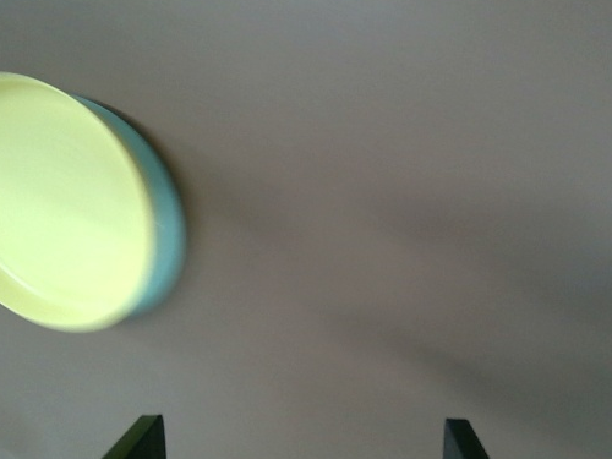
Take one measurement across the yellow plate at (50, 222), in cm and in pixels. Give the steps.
Actual span ≈ 17.8 cm
Opposite edges: (50, 86), (50, 327)
Apparent span = 327 − 86 = 241 px
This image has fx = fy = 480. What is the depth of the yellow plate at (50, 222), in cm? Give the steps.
Distance from the camera = focal length × actual span ÷ apparent span = 480 × 17.8 ÷ 241 = 35.5 cm
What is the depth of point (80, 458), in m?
0.486
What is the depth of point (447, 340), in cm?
34.9
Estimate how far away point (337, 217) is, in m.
0.336
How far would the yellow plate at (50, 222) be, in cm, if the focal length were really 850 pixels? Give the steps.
Distance from the camera = focal length × actual span ÷ apparent span = 850 × 17.8 ÷ 241 = 62.8 cm
